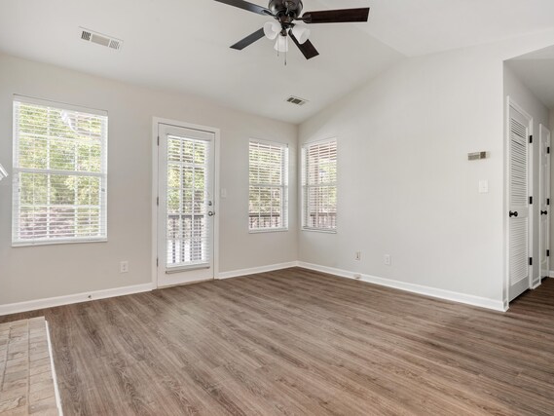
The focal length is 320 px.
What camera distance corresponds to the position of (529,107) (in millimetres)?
3971

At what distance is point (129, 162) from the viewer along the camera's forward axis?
4009mm

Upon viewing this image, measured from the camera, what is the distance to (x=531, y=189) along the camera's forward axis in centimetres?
394

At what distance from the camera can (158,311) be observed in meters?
3.38

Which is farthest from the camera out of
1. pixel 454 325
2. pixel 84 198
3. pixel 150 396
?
pixel 84 198

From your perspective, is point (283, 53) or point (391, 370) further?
point (283, 53)

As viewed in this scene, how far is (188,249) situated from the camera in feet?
14.8

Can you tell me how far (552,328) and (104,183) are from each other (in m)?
4.85

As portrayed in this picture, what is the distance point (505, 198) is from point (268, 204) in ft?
11.0

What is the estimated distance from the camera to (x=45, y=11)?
2.80 metres

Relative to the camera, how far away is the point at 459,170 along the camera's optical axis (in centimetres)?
363

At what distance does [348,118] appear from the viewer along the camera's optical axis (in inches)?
193

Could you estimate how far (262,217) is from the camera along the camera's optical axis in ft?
17.5

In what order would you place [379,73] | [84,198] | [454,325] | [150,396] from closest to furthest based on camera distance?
[150,396]
[454,325]
[84,198]
[379,73]

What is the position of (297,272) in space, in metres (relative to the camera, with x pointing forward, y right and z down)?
(5.27, 0.34, 1.07)

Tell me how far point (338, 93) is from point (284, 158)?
1.44 m

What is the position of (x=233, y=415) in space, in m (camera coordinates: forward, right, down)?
(1.70, -0.23, 1.10)

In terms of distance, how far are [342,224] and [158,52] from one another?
337 centimetres

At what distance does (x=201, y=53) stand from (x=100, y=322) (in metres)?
2.97

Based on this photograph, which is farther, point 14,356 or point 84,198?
point 84,198

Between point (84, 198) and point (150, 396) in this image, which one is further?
point (84, 198)

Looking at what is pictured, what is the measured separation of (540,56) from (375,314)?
3115 mm

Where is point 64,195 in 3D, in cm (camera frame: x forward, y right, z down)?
(362, -235, -14)
